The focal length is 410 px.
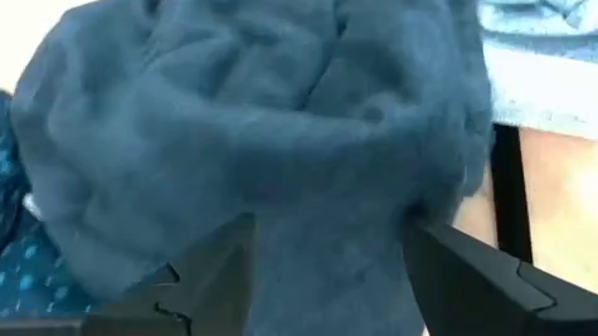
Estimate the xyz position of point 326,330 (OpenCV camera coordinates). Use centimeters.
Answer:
(0.8, 5.0, 12.6)

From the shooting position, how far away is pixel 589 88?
0.133 m

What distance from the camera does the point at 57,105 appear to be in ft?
0.428

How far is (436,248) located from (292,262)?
4.7 centimetres

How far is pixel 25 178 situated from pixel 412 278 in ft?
0.622

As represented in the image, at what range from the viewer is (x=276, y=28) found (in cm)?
15.2

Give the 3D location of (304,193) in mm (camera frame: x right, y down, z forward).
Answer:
(1, 6, 106)

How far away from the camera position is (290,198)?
0.354 feet

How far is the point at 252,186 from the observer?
10.9 centimetres

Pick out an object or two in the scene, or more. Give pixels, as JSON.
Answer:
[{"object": "cloth", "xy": [265, 103]}]

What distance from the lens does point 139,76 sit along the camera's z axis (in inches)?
5.10

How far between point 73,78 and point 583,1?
0.176 m

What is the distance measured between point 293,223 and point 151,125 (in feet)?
0.158

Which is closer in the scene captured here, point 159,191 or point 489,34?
point 159,191

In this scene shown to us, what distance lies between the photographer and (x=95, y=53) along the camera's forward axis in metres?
0.137

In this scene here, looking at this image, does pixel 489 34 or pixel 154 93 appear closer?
pixel 154 93

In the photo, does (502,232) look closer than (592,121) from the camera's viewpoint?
No

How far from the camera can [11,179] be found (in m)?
0.193
